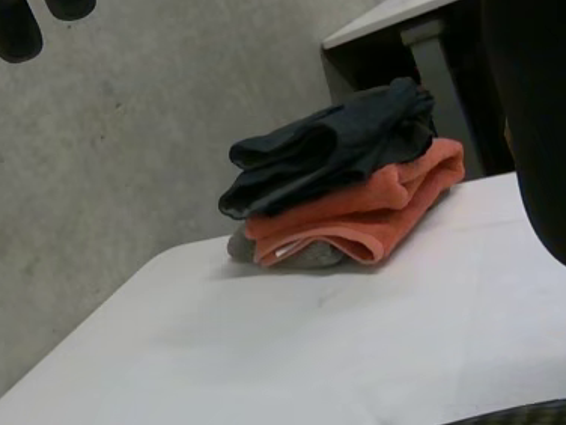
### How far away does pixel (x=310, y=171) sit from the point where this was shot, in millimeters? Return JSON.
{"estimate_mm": 615}

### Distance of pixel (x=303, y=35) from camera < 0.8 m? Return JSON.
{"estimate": false}

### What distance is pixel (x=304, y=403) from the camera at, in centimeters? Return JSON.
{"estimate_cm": 46.4}

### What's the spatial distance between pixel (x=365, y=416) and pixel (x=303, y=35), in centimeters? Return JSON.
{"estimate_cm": 139.5}

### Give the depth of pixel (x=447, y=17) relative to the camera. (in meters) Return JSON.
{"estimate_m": 1.645}

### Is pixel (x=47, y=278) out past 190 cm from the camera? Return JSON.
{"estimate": false}

